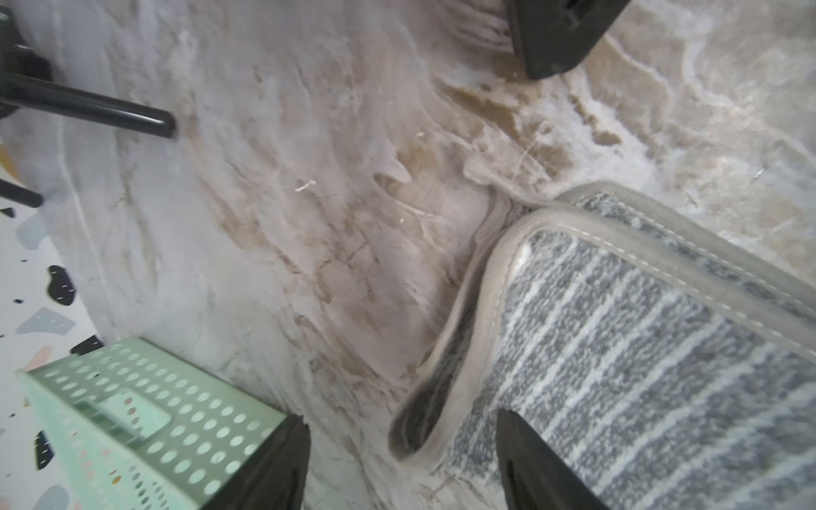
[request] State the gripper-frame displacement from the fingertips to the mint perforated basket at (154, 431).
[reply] My fingers reach the mint perforated basket once I move 188 mm to the left, 114 mm down and 77 mm forward.
